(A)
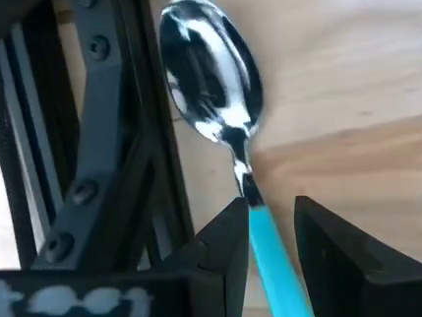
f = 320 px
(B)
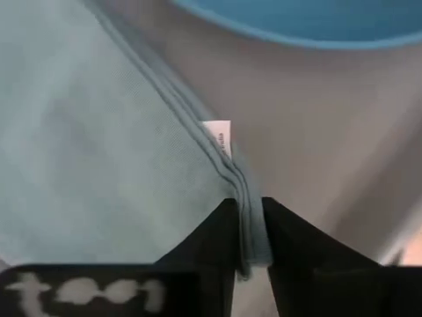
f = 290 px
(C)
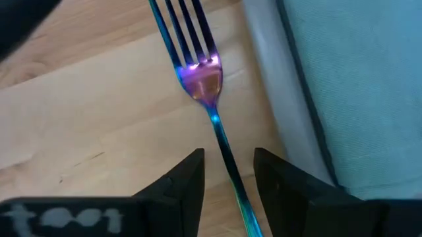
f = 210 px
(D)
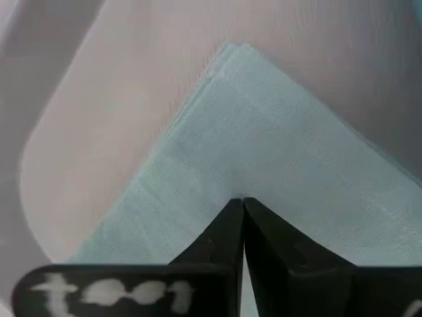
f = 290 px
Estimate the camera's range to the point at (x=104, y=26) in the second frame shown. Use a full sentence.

Along the camera's viewing axis, the point at (x=104, y=26) in the second frame shown is 0.132 m out.

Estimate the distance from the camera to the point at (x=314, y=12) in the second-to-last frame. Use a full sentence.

Relative to the camera, the point at (x=314, y=12) in the second-to-last frame sits at a depth of 0.101 m.

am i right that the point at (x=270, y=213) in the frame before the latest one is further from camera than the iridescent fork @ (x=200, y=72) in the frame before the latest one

Nope.

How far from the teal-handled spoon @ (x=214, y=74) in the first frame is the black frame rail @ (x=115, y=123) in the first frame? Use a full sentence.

As the crow flies, the black frame rail @ (x=115, y=123) in the first frame to the teal-handled spoon @ (x=214, y=74) in the first frame is 0.046 m.

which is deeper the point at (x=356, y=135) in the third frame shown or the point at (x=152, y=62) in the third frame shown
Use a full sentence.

Between the point at (x=152, y=62) in the third frame shown and the point at (x=356, y=135) in the third frame shown, the one that lies farther from the camera is the point at (x=152, y=62) in the third frame shown.

